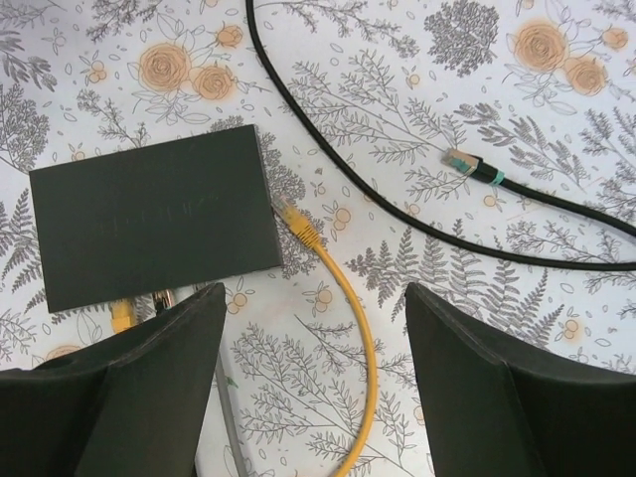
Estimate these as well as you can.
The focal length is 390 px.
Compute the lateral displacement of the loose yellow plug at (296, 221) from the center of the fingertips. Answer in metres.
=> left 0.014
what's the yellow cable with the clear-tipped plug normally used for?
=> it's used to connect devices to a wired network.
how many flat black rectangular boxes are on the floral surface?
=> just one
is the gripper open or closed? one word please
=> open
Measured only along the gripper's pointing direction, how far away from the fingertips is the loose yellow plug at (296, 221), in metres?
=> 0.106
